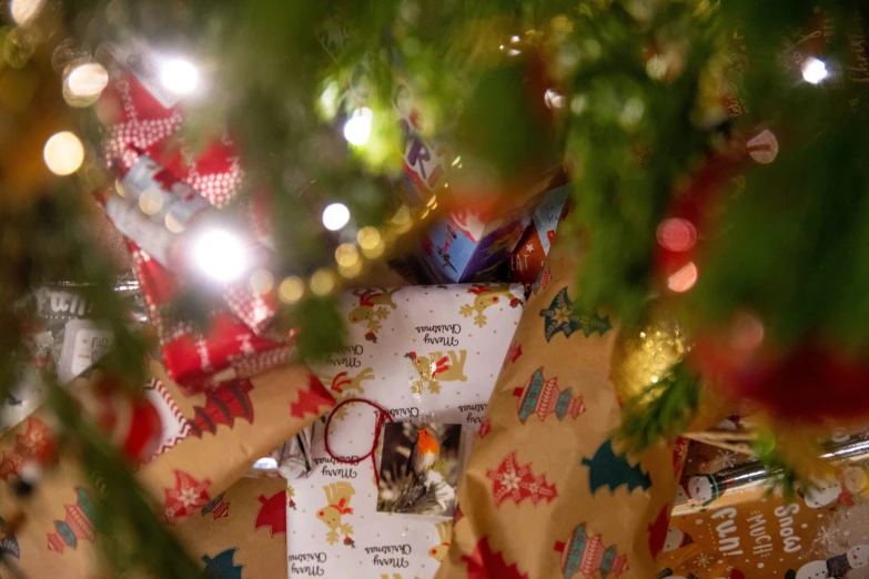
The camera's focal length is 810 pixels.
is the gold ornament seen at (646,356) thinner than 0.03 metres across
No.
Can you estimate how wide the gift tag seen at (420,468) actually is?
Roughly 0.059 metres.
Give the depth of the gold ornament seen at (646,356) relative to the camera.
Roughly 0.481 metres.
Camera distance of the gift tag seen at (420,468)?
Roughly 0.597 metres.
